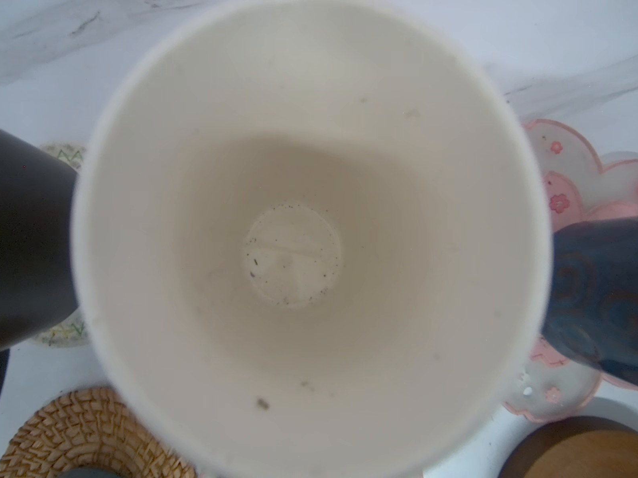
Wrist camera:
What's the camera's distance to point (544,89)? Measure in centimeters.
About 17 centimeters

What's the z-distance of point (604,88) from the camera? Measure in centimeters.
About 17 centimeters

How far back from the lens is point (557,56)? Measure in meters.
About 0.17 meters

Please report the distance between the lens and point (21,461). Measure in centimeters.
About 13 centimeters

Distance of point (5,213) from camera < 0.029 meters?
No

